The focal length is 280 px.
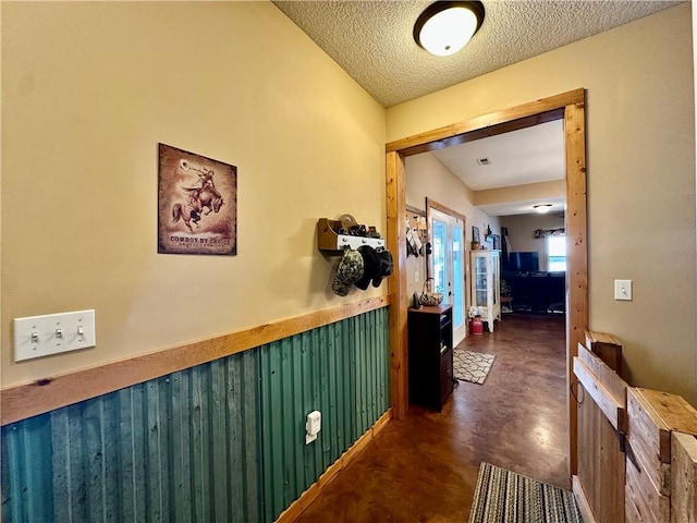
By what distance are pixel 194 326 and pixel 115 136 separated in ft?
2.38

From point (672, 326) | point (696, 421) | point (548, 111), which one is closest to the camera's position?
point (696, 421)

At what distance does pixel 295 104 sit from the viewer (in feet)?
5.44

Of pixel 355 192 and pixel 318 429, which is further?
pixel 355 192

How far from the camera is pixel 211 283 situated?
3.97 feet

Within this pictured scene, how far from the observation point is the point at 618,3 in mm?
1516

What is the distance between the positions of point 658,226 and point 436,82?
5.52ft

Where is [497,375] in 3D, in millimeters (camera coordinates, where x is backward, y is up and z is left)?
(-3447, -1391, -1817)

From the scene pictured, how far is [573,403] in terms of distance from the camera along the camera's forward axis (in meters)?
1.79

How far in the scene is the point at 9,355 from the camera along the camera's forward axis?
0.74 meters

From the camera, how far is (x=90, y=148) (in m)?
0.88

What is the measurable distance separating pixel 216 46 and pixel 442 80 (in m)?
1.64

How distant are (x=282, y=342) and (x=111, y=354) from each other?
746 mm

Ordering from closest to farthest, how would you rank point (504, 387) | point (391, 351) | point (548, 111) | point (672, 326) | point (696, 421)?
1. point (696, 421)
2. point (672, 326)
3. point (548, 111)
4. point (391, 351)
5. point (504, 387)

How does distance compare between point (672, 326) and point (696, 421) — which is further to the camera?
point (672, 326)

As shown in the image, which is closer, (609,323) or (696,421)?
(696,421)

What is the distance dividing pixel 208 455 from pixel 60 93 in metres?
1.38

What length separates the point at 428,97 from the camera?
2.32 metres

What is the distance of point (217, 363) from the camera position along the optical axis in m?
1.22

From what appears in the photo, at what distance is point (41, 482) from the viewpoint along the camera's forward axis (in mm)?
792

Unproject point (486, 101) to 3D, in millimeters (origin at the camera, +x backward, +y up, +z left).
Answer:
(-2064, 1168, -1009)

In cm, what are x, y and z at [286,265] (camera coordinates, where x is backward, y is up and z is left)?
(-157, -2, 34)

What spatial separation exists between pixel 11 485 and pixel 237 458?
0.74m
